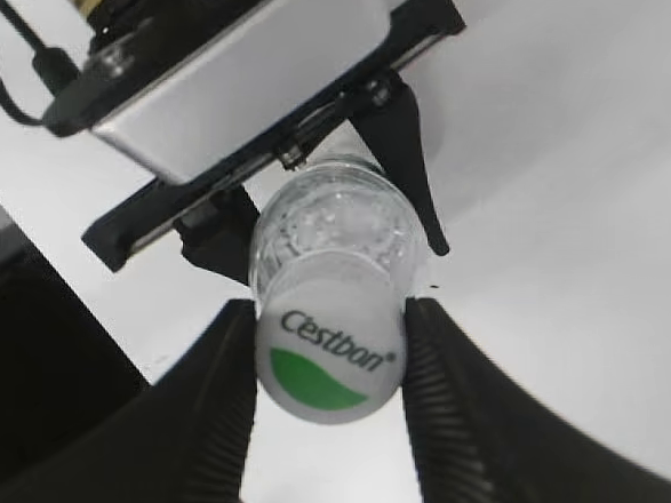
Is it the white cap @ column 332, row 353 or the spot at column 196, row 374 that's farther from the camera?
white cap @ column 332, row 353
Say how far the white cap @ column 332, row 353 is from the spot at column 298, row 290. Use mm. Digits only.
14
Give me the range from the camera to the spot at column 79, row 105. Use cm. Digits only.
11.7
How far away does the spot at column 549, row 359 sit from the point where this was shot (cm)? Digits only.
28.8
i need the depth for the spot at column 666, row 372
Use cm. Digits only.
28.1
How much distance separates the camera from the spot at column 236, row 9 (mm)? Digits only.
111
